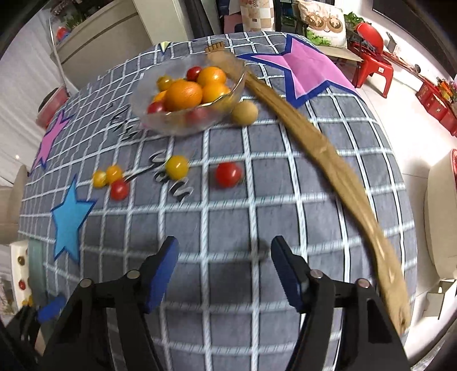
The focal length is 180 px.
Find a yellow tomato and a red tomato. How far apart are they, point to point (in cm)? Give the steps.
Yellow tomato: at (177, 166), depth ≈ 14.6 cm
Red tomato: at (227, 174), depth ≈ 13.6 cm
Gap across the image ≈ 4.4 cm
Depth gap = 14.6 - 13.6 = 1.0 cm
Distance = √(gap across the image² + depth gap²) = √(4.4² + 1.0²) = 4.5 cm
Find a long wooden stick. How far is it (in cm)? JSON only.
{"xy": [314, 148], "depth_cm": 14.2}
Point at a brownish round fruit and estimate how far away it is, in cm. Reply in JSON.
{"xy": [244, 113], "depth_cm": 15.3}
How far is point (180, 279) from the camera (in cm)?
12.9
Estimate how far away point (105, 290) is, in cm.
6.1
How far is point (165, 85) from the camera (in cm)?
17.2
